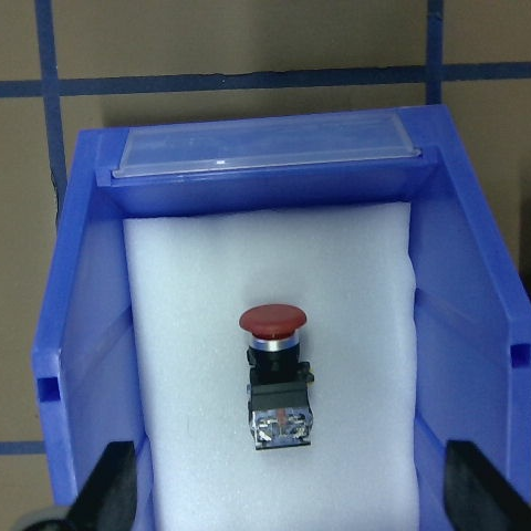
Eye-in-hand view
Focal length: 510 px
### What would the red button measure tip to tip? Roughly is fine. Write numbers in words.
four centimetres

